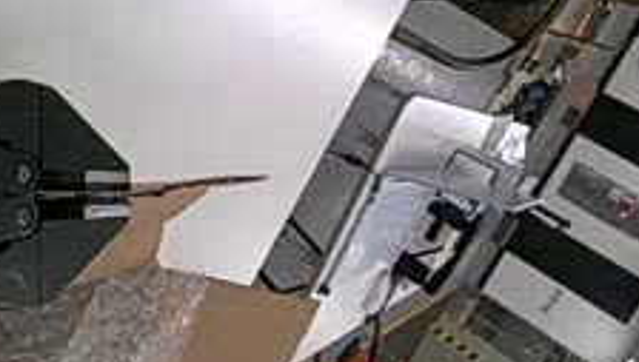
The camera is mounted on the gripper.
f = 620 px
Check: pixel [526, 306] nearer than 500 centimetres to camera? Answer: No
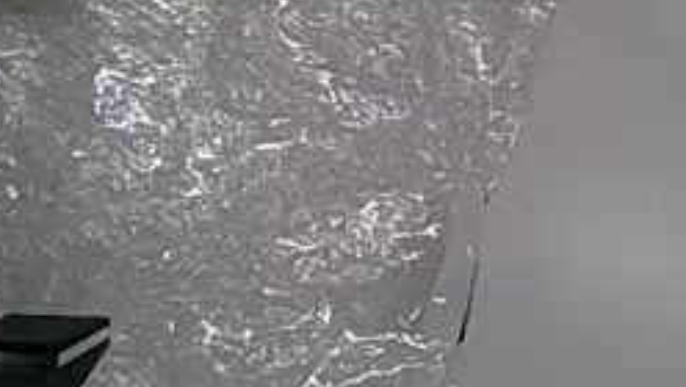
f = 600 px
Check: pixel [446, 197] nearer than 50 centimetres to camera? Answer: Yes
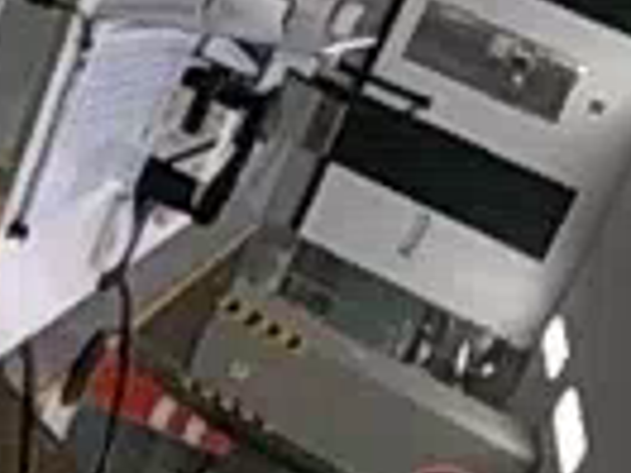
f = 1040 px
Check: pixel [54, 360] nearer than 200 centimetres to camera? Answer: No
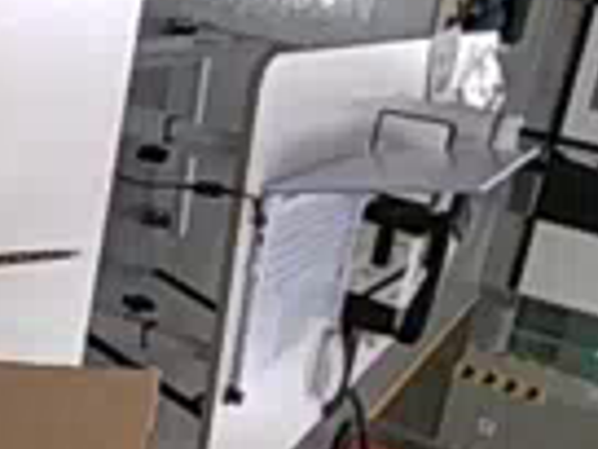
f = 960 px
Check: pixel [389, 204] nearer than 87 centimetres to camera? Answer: No
